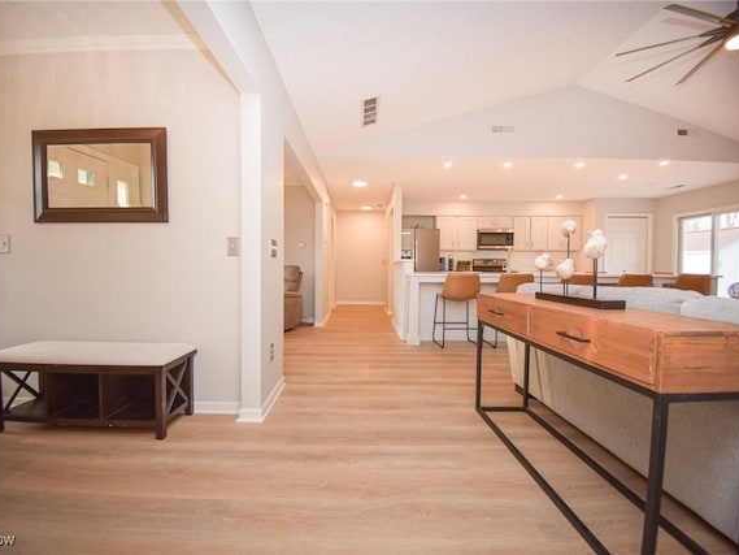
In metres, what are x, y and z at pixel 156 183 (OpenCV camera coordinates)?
(-1.44, -0.63, 2.06)

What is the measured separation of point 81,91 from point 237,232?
143 centimetres

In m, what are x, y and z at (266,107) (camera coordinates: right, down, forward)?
(-0.69, -1.14, 2.08)

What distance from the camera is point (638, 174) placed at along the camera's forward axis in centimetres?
489

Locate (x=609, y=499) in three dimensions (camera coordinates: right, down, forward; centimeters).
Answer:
(103, 95, 139)

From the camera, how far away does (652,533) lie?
907 mm

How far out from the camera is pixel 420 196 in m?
6.48

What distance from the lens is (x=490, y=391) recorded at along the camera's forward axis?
256 cm

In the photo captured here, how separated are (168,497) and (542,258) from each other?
2.33m

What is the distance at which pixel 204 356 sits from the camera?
2118 millimetres

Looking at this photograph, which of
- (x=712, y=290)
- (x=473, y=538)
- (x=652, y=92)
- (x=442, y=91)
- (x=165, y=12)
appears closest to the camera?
(x=473, y=538)

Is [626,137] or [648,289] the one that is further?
[626,137]

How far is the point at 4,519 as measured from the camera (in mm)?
1186

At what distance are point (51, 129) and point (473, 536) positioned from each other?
3.36m

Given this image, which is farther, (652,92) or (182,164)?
(652,92)

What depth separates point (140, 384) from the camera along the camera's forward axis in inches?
81.9

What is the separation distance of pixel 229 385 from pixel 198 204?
4.11ft

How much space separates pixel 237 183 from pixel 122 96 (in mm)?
976

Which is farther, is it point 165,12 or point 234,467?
point 165,12

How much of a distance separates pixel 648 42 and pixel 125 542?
17.2 ft

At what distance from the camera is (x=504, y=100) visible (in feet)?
12.9

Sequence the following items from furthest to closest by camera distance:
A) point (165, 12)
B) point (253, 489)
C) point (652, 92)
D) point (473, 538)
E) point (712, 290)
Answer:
point (712, 290)
point (652, 92)
point (165, 12)
point (253, 489)
point (473, 538)

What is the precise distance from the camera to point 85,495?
1.32 meters
